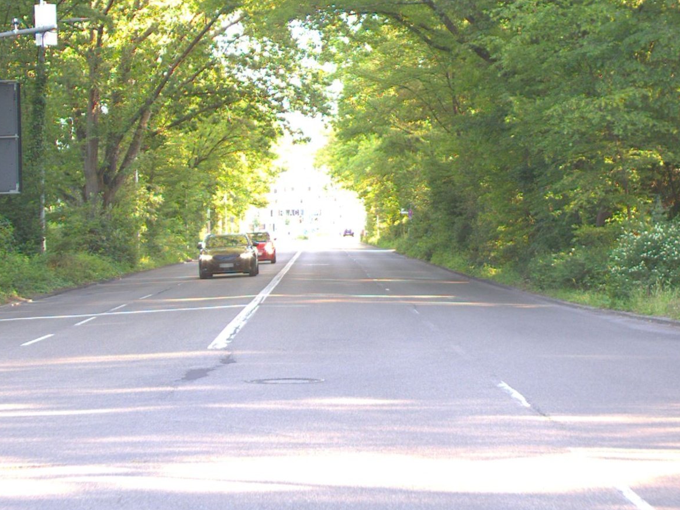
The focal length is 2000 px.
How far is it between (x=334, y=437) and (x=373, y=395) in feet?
11.1

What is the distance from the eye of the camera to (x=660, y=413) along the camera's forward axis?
1645 cm

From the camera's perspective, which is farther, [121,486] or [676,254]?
[676,254]

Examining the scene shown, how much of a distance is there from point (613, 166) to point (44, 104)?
2396cm

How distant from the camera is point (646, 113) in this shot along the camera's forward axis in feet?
132

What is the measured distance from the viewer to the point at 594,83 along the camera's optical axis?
140ft

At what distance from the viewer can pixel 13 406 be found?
59.0ft

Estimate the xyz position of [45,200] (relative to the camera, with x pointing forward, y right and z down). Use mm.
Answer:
(60746, -8941, -1631)

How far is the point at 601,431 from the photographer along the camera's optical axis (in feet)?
49.4

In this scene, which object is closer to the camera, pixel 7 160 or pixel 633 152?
pixel 633 152

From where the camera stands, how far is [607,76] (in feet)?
142

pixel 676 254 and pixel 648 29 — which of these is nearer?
pixel 676 254

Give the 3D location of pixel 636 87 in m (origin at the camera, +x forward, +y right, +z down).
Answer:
(41.11, 6.07, -3.41)

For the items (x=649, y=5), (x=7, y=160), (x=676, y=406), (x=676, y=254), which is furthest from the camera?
(x=7, y=160)

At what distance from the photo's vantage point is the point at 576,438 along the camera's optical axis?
47.6ft

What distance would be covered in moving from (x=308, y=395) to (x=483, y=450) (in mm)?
4756

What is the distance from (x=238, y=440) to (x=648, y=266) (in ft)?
72.7

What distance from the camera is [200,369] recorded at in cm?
2190

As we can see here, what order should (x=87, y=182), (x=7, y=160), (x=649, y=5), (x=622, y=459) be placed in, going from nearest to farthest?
(x=622, y=459), (x=649, y=5), (x=7, y=160), (x=87, y=182)

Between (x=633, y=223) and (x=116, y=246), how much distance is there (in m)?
38.7

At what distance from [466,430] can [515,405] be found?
6.52 feet

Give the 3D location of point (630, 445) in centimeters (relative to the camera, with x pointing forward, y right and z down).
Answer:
(1419, 206, 134)

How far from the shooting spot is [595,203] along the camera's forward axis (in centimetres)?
4325
